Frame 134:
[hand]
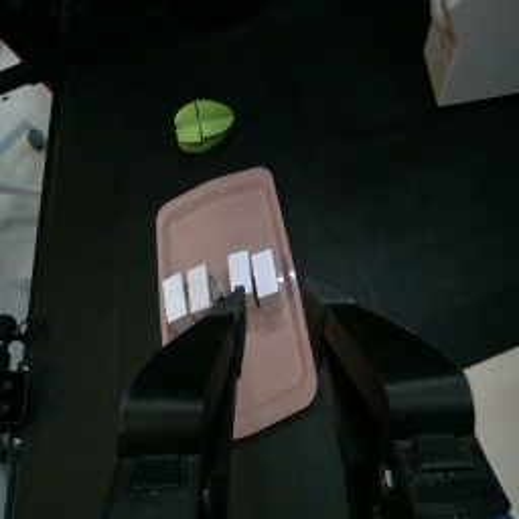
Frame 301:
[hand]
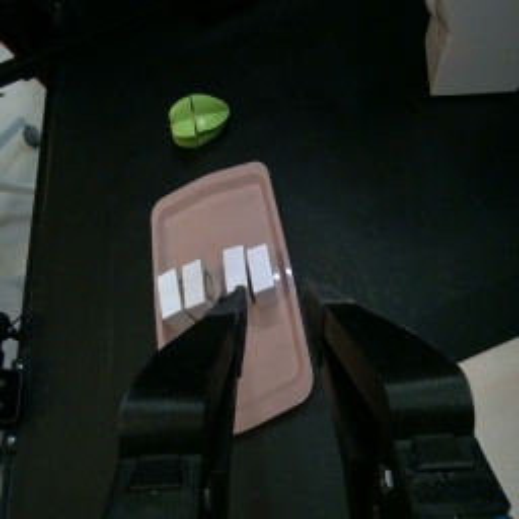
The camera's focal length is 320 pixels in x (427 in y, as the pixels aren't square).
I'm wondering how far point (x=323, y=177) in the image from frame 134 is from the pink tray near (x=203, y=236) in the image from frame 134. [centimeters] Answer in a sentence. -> The distance separating the pink tray near (x=203, y=236) in the image from frame 134 and point (x=323, y=177) in the image from frame 134 is roughly 13.7 centimeters.
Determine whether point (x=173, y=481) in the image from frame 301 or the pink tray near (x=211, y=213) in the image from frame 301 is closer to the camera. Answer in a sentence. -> Looking at point (x=173, y=481) in the image from frame 301 and the pink tray near (x=211, y=213) in the image from frame 301, what sits nearer the lens is point (x=173, y=481) in the image from frame 301.
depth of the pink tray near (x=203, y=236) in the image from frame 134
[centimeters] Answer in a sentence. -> The pink tray near (x=203, y=236) in the image from frame 134 appears at a camera distance of 34.4 centimeters.
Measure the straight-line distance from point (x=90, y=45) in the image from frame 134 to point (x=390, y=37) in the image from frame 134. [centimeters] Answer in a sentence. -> The segment joining point (x=90, y=45) in the image from frame 134 and point (x=390, y=37) in the image from frame 134 has a length of 42.8 centimeters.
